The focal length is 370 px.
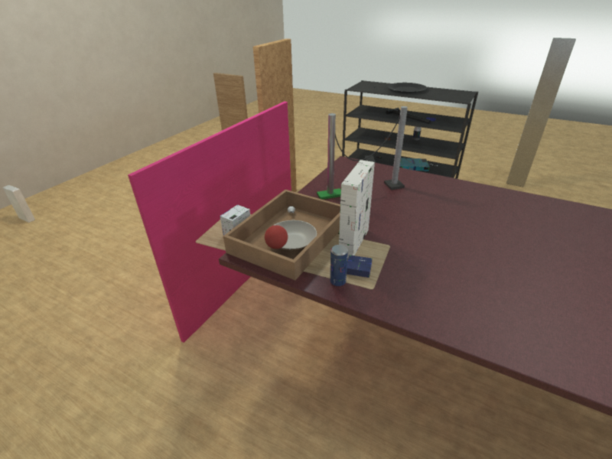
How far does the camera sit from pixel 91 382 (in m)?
1.647

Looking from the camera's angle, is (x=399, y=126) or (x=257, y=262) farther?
(x=399, y=126)

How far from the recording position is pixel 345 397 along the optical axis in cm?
156.5

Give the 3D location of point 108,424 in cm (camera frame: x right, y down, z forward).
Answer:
(-80.2, 79.3, 148.5)

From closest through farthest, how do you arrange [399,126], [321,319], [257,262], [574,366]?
[574,366]
[257,262]
[399,126]
[321,319]

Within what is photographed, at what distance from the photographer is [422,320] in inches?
41.66

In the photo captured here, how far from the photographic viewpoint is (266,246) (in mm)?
1362

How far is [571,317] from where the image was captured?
105.8 centimetres

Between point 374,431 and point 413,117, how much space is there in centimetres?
187.9

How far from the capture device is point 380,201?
64.13 inches

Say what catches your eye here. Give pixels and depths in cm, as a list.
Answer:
- bowl [297, 234]: 141.7 cm
- box [359, 266]: 121.9 cm
- can [338, 265]: 112.8 cm

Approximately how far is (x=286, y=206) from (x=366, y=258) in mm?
502

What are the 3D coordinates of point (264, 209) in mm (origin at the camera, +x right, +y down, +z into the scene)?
(-166, -78, 1460)

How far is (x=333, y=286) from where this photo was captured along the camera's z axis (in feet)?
3.883

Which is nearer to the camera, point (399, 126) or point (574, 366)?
point (574, 366)

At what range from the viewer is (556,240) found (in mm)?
1366

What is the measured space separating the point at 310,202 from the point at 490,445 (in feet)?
3.824

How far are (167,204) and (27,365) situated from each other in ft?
3.546
